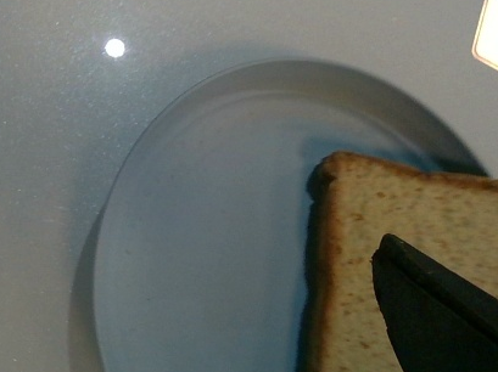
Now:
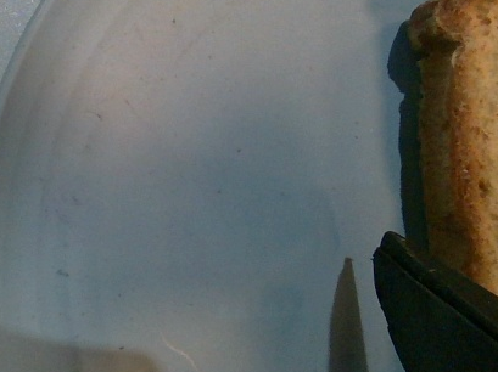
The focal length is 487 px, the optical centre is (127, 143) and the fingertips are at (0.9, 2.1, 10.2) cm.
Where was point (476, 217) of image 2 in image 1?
[333, 262]
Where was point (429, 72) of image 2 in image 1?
[324, 191]
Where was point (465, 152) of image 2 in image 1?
[331, 231]
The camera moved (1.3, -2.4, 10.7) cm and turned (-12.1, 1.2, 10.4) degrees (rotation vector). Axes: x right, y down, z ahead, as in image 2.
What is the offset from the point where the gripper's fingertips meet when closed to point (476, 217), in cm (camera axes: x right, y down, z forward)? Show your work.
Match in image 1: (333, 262)
Lens distortion: small
Corrected for the turn = (333, 262) rotated by (12.1, -1.2, -10.4) degrees = (325, 120)
Disparity in x = 325 - 476 = -151 px
Pixels from centre = 325 - 127 = 198 px
Depth = (focal length × move right - pixels from centre × move ahead) / disparity = (487 × 1.3 - 198 × 10.7) / (-151) = (633.1 - 2118.6) / (-151) = -1485.5 / (-151) = 9.8 cm
Right of the camera = (x - centre x) × depth / focal length = (476 - 127) × 9.8 / 487 = 7.0 cm
Down from the camera = (y - centre y) × depth / focal length = (217 - 143) × 9.8 / 487 = 1.5 cm
From the fingertips = (right, down, depth) - fingertips = (7.0, 1.5, 9.8) - (0.9, 2.1, 10.2) = (6.1, -0.6, -0.4) cm
If I closed now, would that point be between the fingertips? no
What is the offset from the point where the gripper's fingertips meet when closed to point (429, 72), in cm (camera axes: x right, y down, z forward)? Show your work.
Match in image 1: (324, 191)
Lens distortion: small
Corrected for the turn = (324, 191) rotated by (12.1, -1.2, -10.4) degrees = (310, 53)
Disparity in x = 310 - 429 = -119 px
Pixels from centre = 310 - 127 = 183 px
Depth = (focal length × move right - pixels from centre × move ahead) / disparity = (487 × 1.3 - 183 × 10.7) / (-119) = (633.1 - 1958.1) / (-119) = -1325 / (-119) = 11.1 cm
Right of the camera = (x - centre x) × depth / focal length = (429 - 127) × 11.1 / 487 = 6.9 cm
Down from the camera = (y - centre y) × depth / focal length = (72 - 143) × 11.1 / 487 = -1.6 cm
From the fingertips = (right, down, depth) - fingertips = (6.9, -1.6, 11.1) - (0.9, 2.1, 10.2) = (6.0, -3.7, 0.9) cm
If I closed now, would that point be between the fingertips? no
